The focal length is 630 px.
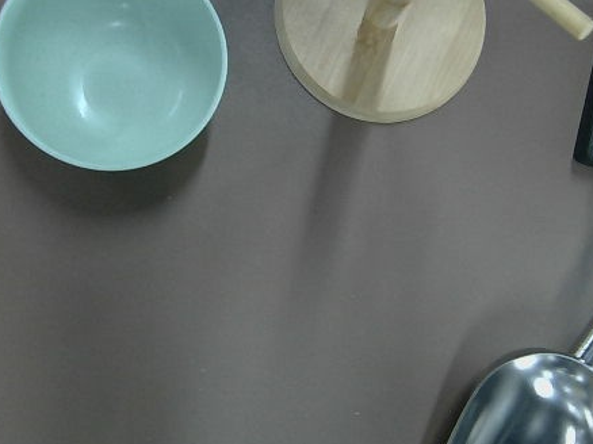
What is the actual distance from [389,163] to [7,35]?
0.25 meters

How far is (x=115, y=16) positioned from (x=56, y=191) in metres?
0.12

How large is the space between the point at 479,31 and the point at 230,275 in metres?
0.24

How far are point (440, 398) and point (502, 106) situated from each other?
0.687 ft

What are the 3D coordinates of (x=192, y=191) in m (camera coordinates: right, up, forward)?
(-0.069, 0.020, 0.417)

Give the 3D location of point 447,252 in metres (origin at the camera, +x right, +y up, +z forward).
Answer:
(0.104, -0.021, 0.435)

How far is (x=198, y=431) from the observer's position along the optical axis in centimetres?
40.5

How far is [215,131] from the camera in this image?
422 millimetres

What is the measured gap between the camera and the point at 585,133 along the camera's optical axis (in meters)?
0.45

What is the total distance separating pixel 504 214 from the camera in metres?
0.44

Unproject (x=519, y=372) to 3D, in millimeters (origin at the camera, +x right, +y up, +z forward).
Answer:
(145, -98, 411)

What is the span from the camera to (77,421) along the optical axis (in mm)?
396

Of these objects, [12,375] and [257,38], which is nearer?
[12,375]

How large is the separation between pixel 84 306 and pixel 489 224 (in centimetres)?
27.9

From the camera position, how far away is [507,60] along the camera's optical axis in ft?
1.48

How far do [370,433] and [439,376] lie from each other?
60 mm

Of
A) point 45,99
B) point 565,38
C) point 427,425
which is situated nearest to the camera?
point 45,99

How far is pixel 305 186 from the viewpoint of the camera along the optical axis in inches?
16.78

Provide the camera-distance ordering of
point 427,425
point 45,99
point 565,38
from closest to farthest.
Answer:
point 45,99, point 427,425, point 565,38

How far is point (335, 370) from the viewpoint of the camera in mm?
419

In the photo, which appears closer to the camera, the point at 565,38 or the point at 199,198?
the point at 199,198

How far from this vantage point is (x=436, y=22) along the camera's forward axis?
436 mm

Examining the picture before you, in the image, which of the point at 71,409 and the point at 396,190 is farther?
the point at 396,190
